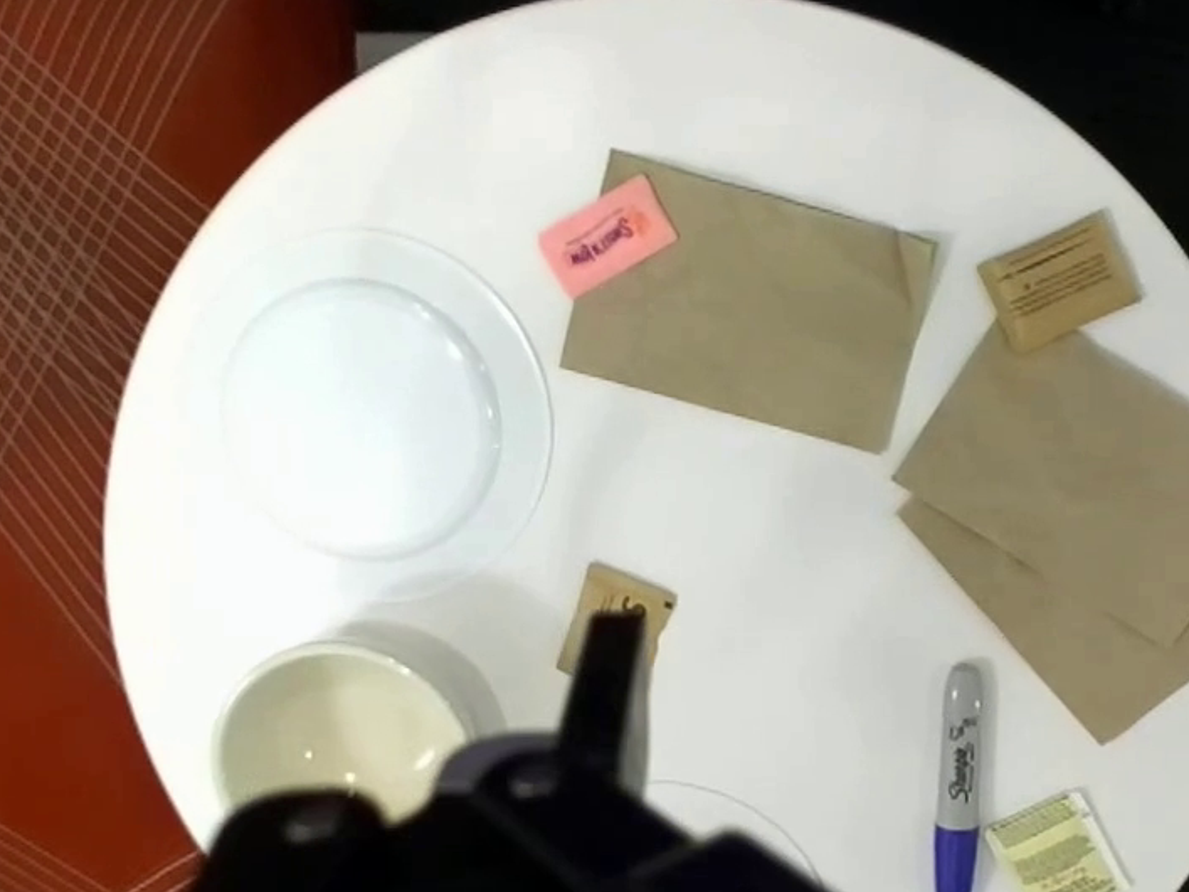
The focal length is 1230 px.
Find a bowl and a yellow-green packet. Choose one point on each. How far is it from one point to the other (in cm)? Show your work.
Bowl: at (342, 726), depth ≈ 64.8 cm
Yellow-green packet: at (1056, 854), depth ≈ 65.8 cm
Offset across the image ≈ 38.4 cm
Depth offset = 65.8 − 64.8 = 1.0 cm
Distance = √(offset across the image² + depth offset²) = √(38.4² + 1.0²) = 38.4 cm
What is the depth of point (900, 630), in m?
0.634
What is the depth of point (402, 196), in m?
0.585
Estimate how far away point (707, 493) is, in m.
0.621
